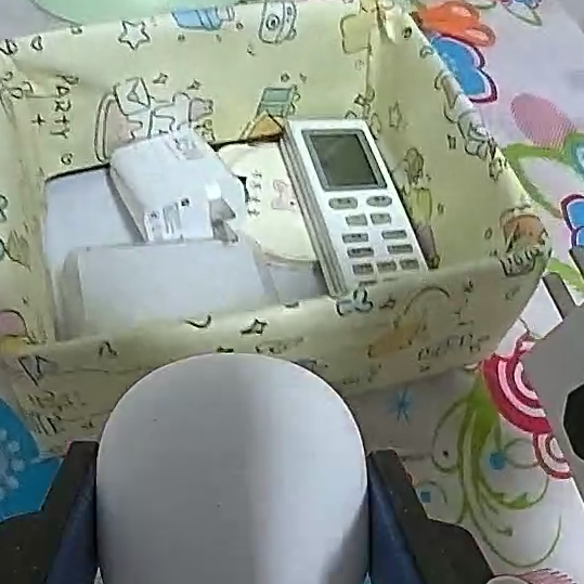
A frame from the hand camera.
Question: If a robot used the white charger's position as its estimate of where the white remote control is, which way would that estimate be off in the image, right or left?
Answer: left

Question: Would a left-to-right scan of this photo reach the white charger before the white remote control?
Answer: yes

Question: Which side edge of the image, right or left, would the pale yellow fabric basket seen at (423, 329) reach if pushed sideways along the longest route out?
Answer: left

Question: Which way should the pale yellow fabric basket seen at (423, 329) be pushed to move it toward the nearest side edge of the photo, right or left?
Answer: right

